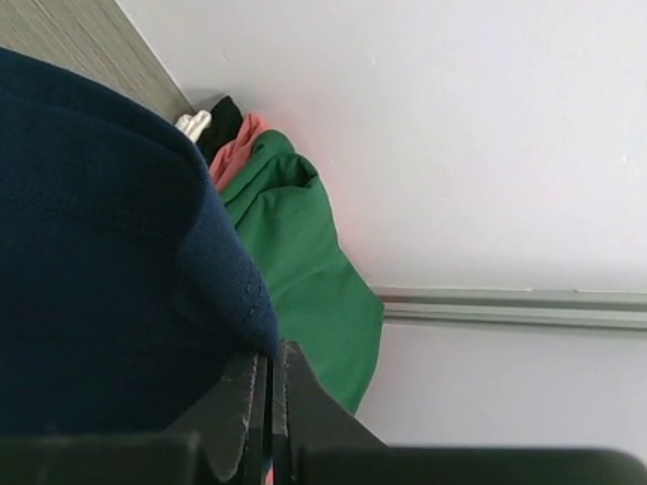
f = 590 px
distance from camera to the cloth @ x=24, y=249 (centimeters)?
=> 16.5 cm
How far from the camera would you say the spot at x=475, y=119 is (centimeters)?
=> 43.5 cm
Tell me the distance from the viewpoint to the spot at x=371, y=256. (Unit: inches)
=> 24.2 in
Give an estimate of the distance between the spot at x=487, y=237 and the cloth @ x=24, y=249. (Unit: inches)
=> 17.2 in
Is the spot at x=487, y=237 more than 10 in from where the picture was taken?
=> yes
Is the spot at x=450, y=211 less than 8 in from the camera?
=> no
